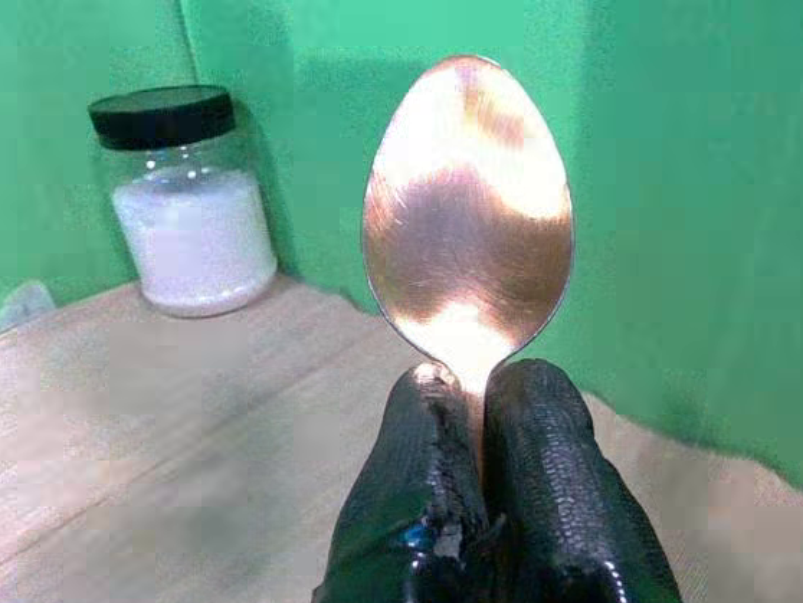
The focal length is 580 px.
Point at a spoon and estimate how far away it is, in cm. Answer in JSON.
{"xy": [468, 210], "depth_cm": 10.9}
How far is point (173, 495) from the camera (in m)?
0.295
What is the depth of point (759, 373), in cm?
24.2
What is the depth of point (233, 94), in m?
0.420
